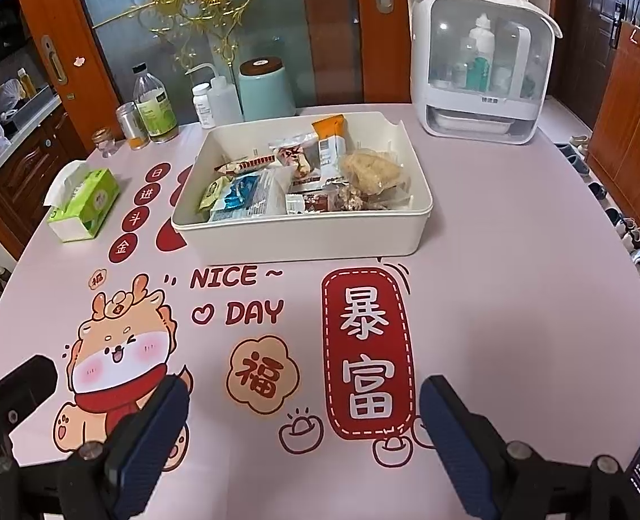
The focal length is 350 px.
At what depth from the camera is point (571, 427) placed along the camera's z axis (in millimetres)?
275

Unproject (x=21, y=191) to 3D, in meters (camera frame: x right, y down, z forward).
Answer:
(-1.325, -0.340, 1.098)

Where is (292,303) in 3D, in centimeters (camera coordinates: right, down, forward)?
(-3.3, 5.2, 40.9)

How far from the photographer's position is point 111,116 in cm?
71.9

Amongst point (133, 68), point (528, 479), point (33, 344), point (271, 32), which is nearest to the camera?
point (528, 479)

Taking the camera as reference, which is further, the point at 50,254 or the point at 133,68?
the point at 133,68

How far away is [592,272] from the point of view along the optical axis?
1.315 ft

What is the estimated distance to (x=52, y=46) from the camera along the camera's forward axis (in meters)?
0.545

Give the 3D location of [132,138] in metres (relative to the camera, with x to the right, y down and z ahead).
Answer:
(-0.434, -0.294, 0.689)

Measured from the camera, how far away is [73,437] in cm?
30.3

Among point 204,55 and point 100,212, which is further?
point 204,55

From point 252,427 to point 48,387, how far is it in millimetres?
247

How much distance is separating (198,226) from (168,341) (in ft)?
0.476

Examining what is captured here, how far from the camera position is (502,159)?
57.6cm

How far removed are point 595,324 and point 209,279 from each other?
20.81 inches

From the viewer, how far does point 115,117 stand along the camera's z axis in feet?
2.369

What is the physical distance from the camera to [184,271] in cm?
45.5

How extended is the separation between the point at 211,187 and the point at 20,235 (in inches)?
48.85

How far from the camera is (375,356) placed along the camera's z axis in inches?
14.08

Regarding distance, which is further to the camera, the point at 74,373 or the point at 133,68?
the point at 133,68

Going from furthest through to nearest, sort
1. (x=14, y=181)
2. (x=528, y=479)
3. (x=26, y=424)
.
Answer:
(x=14, y=181), (x=26, y=424), (x=528, y=479)

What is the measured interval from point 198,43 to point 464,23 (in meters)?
0.556

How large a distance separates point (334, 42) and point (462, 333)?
0.651 meters
